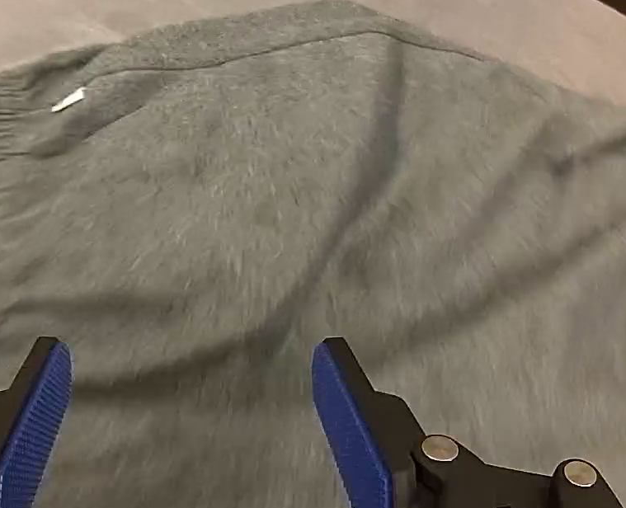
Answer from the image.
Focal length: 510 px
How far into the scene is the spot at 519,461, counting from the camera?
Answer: Approx. 20.0 cm.
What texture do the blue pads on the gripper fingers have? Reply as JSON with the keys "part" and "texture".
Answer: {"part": "blue gripper pads", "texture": "ridged"}
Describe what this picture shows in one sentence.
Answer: A grey fabric garment with a few soft creases lies on a pale surface, with the blue-padded black fingers of a gripper reaching in from the bottom.
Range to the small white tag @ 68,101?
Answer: Approx. 20.7 cm.
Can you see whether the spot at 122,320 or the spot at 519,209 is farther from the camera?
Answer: The spot at 519,209.
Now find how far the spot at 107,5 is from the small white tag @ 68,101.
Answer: Approx. 7.3 cm.
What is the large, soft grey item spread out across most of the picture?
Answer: A piece of grey clothing
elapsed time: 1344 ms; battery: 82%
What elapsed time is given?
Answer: 1344 ms
